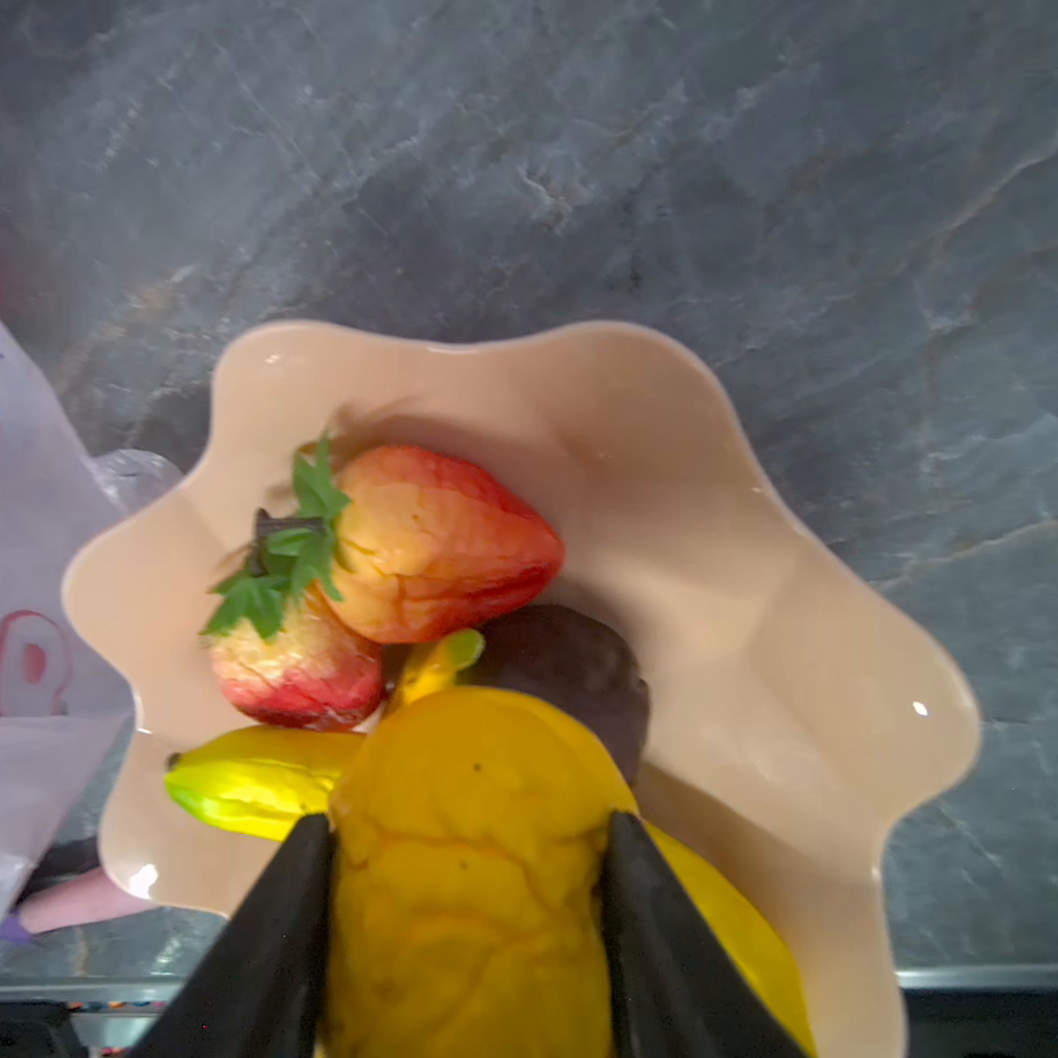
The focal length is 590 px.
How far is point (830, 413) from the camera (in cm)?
18.0
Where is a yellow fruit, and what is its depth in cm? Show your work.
Position in the image: (474, 799)
Endpoints: (335, 870), (598, 879)
Size in pixels = sqrt((598 - 335)**2 + (879 - 870)**2) = 263 px
Real size ~ 3.7 cm
Distance from the camera = focal length * real size / size in pixels = 590 * 3.7 / 263 = 8.3 cm
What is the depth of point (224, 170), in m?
0.213
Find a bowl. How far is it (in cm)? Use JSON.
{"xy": [815, 707], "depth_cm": 15.7}
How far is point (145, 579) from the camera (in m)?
0.193
